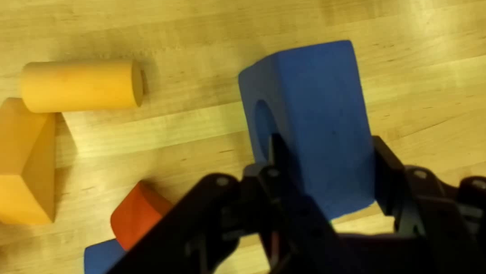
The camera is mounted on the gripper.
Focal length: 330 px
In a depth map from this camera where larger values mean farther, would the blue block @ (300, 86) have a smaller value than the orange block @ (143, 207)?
Yes.
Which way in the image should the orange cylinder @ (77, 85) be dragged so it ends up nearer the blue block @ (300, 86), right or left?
Right.
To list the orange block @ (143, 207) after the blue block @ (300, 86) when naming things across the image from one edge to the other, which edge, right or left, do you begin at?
Right.
